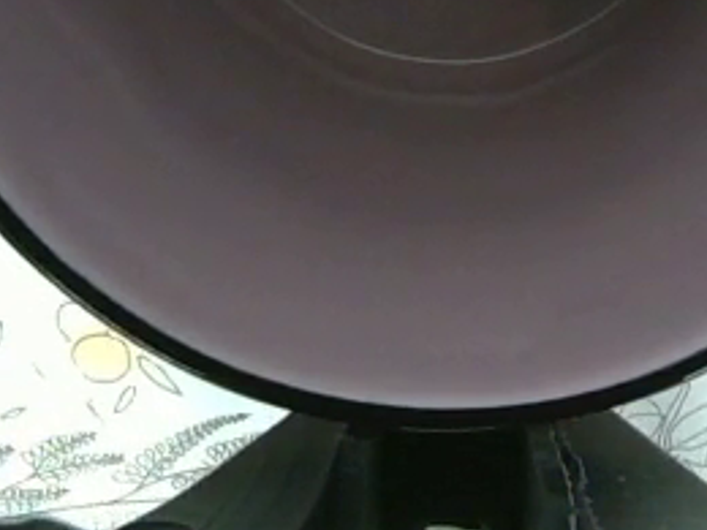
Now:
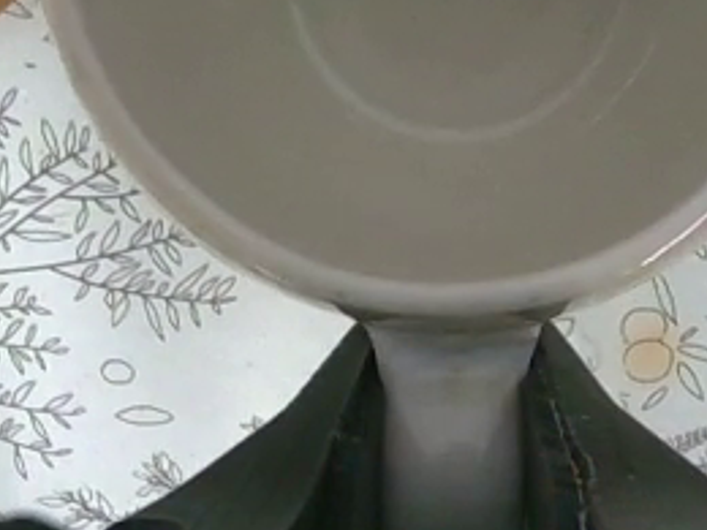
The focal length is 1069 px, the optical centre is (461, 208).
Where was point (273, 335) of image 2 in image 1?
out of view
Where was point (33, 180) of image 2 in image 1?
out of view
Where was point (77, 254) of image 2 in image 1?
out of view
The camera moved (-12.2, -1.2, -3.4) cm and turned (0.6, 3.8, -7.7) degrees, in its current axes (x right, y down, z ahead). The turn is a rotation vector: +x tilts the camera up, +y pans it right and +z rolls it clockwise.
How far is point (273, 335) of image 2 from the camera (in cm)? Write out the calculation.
Match in image 1: out of view, so can't triangulate
Depth by eye ≈ 21.6 cm
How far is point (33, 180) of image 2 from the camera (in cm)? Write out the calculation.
Match in image 1: out of view, so can't triangulate
Depth by eye ≈ 20.2 cm
